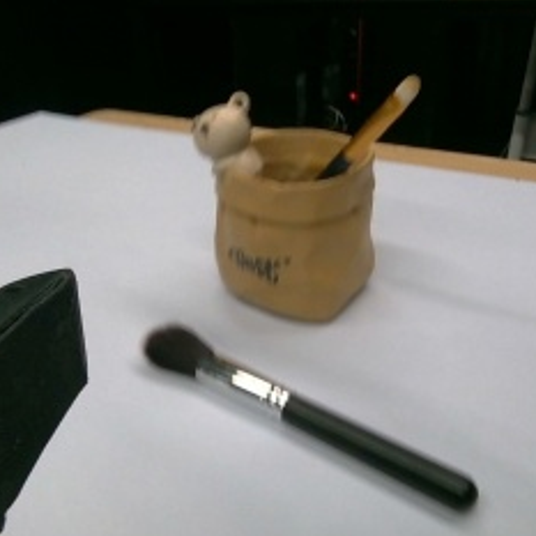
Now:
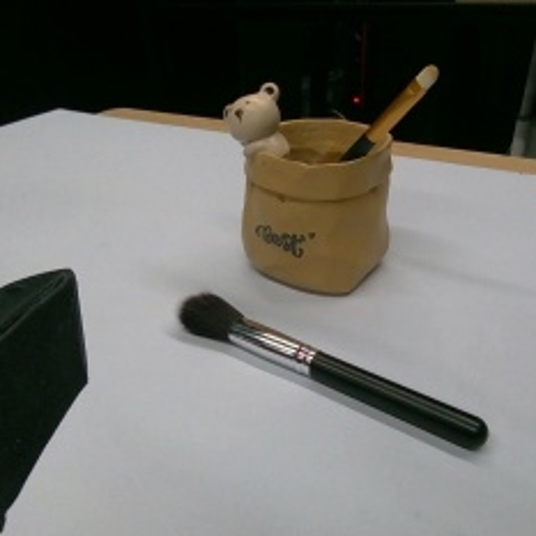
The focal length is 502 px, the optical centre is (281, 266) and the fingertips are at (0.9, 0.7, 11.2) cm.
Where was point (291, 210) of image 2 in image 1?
[264, 233]
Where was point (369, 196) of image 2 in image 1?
[349, 218]
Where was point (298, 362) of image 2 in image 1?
[270, 407]
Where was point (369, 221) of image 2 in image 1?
[350, 244]
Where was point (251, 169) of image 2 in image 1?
[222, 188]
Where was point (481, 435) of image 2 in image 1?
[470, 498]
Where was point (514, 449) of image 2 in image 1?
[506, 514]
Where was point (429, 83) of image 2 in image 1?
[410, 96]
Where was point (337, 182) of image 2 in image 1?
[312, 205]
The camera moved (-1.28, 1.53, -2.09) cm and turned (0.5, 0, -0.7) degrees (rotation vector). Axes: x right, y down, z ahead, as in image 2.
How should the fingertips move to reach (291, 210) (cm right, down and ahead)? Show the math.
Same point in image 1: (264, 233)
Lens distortion: small
Corrected for the turn = (264, 233) rotated by (-0.5, 0, 0.7) degrees = (264, 237)
Shift in x = 264 - 291 = -27 px
Pixels from centre = 264 - 281 = -17 px
Depth = (focal length * move right - pixels from centre * move ahead) / shift = (502 * (-1.28) - (-17) * (-2.09)) / (-27) = (-642.56 - 35.53) / (-27) = -678.09 / (-27) = 25.1 cm
Right of the camera = (x - centre x) * depth / focal length = (291 - 281) * 25.1 / 502 = 0.5 cm
Down from the camera = (y - centre y) * depth / focal length = (210 - 266) * 25.1 / 502 = -2.8 cm
From the fingertips = (right, down, depth) - fingertips = (0.5, -2.8, 25.1) - (0.9, 0.7, 11.2) = (-0.4, -3.5, 13.9) cm
Would the fingertips close on that exact spot? no
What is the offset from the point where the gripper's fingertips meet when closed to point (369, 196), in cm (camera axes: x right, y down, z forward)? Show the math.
Same point in image 1: (349, 218)
Lens distortion: small
Corrected for the turn = (349, 218) rotated by (-0.5, 0, 0.7) degrees = (350, 223)
Shift in y = 223 - 196 = 27 px
Pixels from centre = 223 - 266 = -43 px
Depth = (focal length * move down - pixels from centre * move ahead) / shift = (502 * 1.53 - (-43) * (-2.09)) / 27 = (768.06 - 89.87) / 27 = 678.19 / 27 = 25.1 cm
Right of the camera = (x - centre x) * depth / focal length = (369 - 281) * 25.1 / 502 = 4.4 cm
Down from the camera = (y - centre y) * depth / focal length = (196 - 266) * 25.1 / 502 = -3.5 cm
From the fingertips = (right, down, depth) - fingertips = (4.4, -3.5, 25.1) - (0.9, 0.7, 11.2) = (3.5, -4.2, 13.9) cm
Would the fingertips close on that exact spot? no
